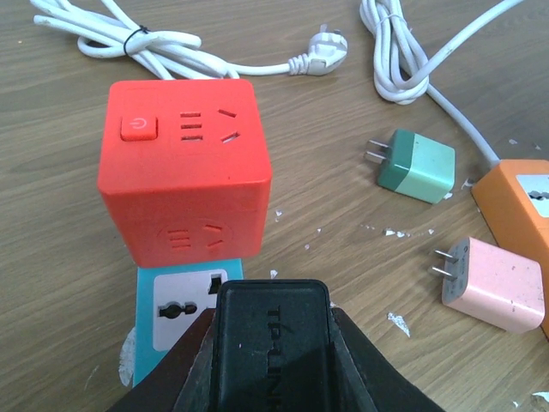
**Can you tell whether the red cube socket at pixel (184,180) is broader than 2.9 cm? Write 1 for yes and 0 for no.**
1

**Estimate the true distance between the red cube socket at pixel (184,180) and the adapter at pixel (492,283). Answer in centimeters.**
17.1

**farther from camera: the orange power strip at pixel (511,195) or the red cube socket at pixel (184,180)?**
orange power strip

